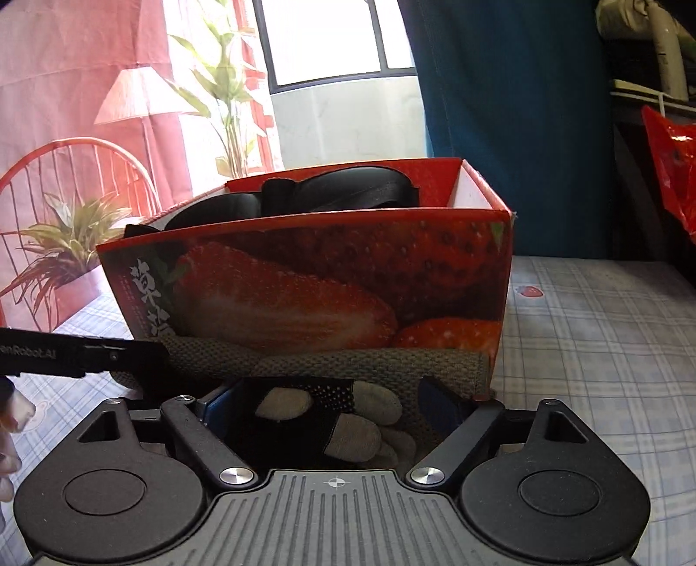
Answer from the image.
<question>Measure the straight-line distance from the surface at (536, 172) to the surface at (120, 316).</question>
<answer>600 mm.</answer>
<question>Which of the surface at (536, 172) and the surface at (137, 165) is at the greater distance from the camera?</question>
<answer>The surface at (137, 165).</answer>
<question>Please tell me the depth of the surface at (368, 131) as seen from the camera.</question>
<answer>1754 mm.</answer>
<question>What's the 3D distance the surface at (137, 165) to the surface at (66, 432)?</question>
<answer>540 mm.</answer>
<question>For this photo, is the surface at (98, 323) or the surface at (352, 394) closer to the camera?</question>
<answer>The surface at (352, 394).</answer>
